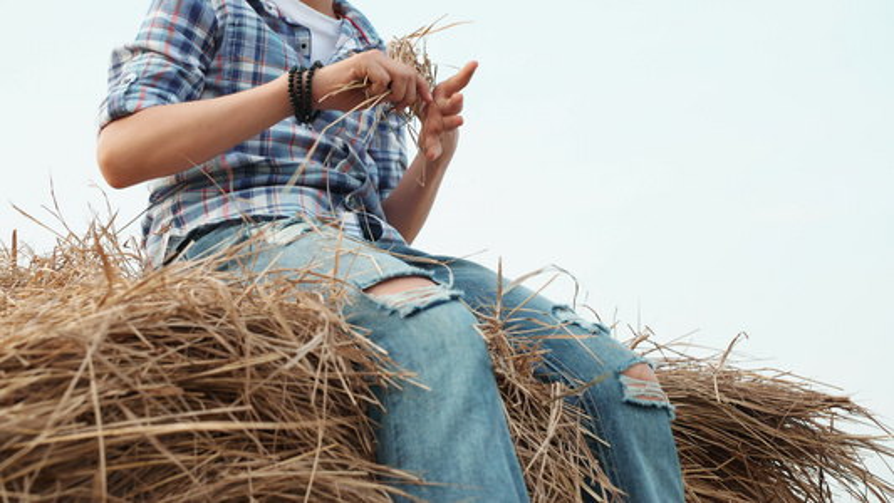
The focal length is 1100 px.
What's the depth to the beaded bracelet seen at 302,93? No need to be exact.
around 5 ft

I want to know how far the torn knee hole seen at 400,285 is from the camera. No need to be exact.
around 4 ft

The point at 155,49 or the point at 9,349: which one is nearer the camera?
the point at 9,349

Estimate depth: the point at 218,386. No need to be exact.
around 4 ft

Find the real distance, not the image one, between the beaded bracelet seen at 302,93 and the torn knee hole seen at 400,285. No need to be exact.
around 1 ft

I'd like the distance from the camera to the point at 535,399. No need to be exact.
around 5 ft

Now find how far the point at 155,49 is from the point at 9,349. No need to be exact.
around 2 ft

